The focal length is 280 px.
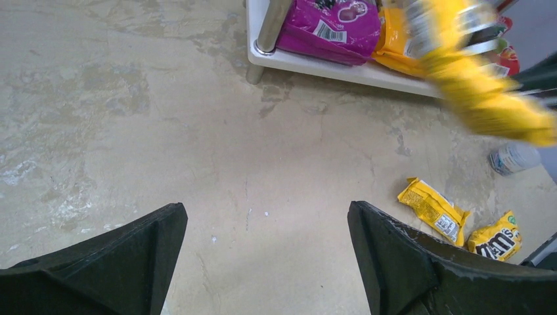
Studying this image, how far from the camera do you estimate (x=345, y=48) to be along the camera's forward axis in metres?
0.361

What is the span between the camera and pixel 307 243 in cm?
35.9

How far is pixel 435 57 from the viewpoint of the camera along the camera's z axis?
0.464 feet

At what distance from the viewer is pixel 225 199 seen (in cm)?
34.6

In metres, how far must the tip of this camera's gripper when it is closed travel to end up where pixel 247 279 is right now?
0.205

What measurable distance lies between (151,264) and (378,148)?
414 millimetres

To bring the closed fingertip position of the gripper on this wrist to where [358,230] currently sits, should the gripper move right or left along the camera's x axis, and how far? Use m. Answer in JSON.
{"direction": "right", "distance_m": 0.044}

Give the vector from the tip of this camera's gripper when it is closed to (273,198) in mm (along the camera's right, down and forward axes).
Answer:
(-4, 25, 219)

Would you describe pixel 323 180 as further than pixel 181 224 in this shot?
Yes

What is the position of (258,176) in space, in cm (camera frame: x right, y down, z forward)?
(-3.2, 2.1, 37.3)

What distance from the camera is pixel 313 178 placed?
0.399m

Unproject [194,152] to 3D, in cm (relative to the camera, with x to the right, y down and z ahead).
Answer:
(-11.1, -1.0, 35.6)

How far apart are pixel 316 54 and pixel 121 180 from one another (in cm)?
28.9

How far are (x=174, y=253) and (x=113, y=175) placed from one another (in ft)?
0.751

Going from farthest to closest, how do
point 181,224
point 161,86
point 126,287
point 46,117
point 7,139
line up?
point 161,86, point 46,117, point 7,139, point 181,224, point 126,287

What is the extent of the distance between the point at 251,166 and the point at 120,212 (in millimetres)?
159

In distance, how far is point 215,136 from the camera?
0.374 m

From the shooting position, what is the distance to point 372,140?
0.466 meters

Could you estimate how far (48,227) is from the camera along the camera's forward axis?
27.6 cm

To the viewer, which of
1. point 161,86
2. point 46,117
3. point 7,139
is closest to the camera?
point 7,139

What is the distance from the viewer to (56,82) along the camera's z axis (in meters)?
0.332

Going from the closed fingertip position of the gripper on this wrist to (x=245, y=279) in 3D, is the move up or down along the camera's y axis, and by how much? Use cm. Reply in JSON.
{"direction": "down", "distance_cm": 10.9}

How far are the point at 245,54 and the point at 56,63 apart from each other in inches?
9.77

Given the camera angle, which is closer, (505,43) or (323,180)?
(323,180)

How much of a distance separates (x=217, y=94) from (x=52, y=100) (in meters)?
0.192

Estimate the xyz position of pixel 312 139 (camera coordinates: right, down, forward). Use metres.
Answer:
(0.045, -0.031, 0.425)
